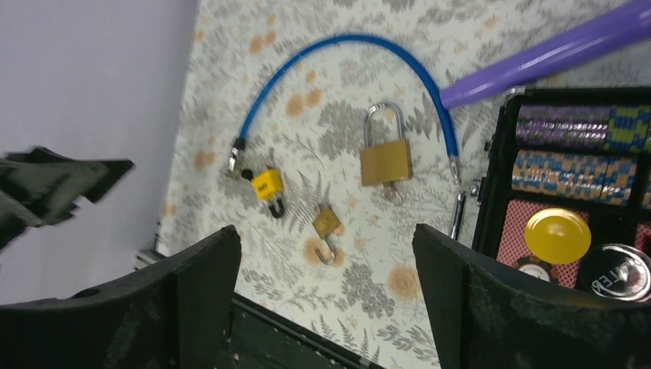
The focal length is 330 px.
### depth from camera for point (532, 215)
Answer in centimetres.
31.2 cm

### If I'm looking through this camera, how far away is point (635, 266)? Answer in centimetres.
26.5 cm

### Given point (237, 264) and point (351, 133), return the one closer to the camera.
point (237, 264)

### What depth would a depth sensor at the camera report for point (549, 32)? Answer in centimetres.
34.1 cm

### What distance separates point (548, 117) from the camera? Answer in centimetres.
29.4 cm

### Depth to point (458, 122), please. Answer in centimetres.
38.7 cm

